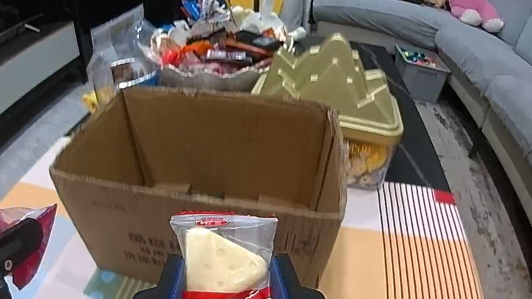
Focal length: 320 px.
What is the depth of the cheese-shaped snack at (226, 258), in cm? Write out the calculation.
Actual size ≈ 2.0 cm
Edges: (226, 238), (226, 292)
Size in the image = 292 - 238 = 54 px
Distance from the camera = focal length · actual size / size in the image = 320 · 2.0 / 54 = 11.9 cm
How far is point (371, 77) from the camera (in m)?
0.367
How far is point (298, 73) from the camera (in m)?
0.387
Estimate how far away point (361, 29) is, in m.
1.594
